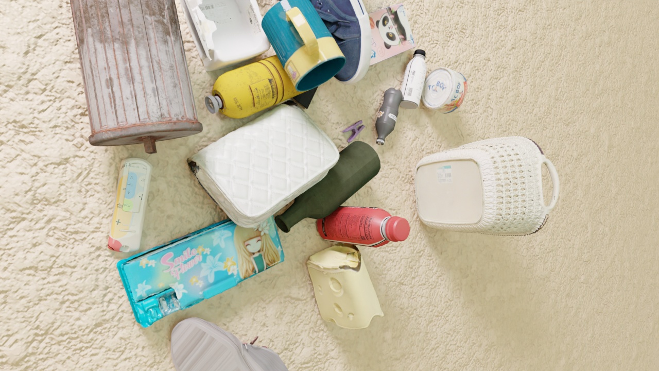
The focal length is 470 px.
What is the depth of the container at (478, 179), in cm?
88.2
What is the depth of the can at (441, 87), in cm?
93.8
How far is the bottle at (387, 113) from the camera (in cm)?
88.0
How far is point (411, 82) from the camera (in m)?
0.901
